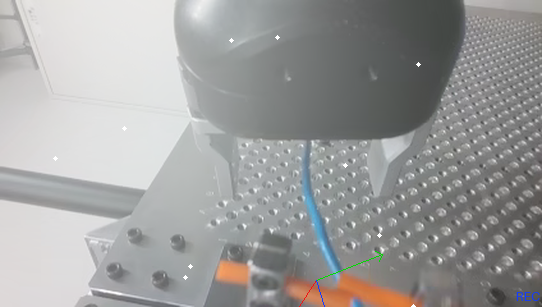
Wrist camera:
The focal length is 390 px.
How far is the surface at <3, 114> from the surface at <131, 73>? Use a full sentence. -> Going straight from the surface at <3, 114> to the surface at <131, 73> covers 0.55 meters.
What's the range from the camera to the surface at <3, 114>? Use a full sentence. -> In camera coordinates, the surface at <3, 114> has a depth of 1.56 meters.
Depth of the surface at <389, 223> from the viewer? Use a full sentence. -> The camera is separated from the surface at <389, 223> by 0.30 meters.
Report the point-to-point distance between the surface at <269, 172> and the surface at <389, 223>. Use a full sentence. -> The surface at <269, 172> and the surface at <389, 223> are 0.11 meters apart.
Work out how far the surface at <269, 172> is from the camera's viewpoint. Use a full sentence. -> From where the picture was taken, the surface at <269, 172> is about 0.34 meters away.
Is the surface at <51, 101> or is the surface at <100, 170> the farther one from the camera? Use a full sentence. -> Out of the surface at <51, 101> and the surface at <100, 170>, the one further from the camera is the surface at <51, 101>.
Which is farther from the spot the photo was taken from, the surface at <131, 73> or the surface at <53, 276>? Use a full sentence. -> Given the surface at <131, 73> and the surface at <53, 276>, the farther one from the lens is the surface at <131, 73>.
